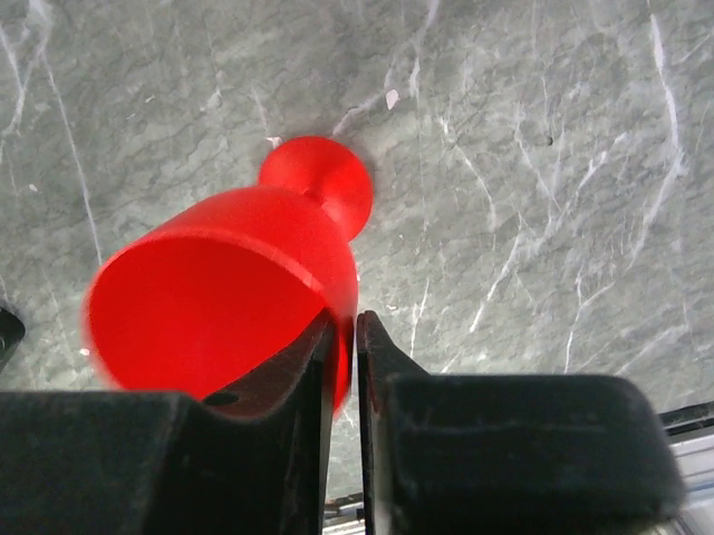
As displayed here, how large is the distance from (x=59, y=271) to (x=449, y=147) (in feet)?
0.94

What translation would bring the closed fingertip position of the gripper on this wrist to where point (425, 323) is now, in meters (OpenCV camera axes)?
(0.049, 0.028, 0.184)

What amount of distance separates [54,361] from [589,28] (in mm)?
444

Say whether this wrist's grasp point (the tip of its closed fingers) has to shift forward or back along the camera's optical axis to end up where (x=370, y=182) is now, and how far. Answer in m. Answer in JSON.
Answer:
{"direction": "forward", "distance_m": 0.139}

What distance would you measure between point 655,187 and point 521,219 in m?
0.09

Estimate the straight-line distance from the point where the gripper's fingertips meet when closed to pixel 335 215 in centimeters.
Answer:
13.3

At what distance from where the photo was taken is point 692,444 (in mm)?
388

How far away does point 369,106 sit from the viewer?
0.882 ft

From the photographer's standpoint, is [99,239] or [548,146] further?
[99,239]

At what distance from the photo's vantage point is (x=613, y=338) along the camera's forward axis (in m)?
0.34

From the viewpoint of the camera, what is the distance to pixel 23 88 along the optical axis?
0.26 meters

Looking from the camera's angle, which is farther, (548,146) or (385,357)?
(548,146)

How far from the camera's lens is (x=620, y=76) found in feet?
0.86

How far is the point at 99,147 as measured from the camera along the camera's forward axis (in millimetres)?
277

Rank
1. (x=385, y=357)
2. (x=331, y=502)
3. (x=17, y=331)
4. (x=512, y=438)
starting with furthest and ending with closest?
(x=331, y=502) > (x=17, y=331) > (x=385, y=357) > (x=512, y=438)

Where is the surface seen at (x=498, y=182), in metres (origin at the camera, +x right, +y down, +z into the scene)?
(0.088, -0.054, 0.290)

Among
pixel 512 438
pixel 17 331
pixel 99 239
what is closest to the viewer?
pixel 512 438

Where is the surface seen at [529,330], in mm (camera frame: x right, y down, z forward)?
(126, 51, 338)

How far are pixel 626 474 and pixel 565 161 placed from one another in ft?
0.95

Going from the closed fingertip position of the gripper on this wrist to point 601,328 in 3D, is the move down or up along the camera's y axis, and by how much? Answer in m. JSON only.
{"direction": "down", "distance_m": 0.033}

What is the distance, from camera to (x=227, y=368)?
0.567 feet

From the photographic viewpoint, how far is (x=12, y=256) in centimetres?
30.7

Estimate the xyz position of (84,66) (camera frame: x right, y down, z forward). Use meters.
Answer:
(-0.167, -0.118, 0.257)

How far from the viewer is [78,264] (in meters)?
0.31

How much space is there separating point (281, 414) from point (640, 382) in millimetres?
391

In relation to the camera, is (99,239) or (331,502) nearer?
(99,239)

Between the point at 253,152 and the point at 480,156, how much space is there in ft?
0.48
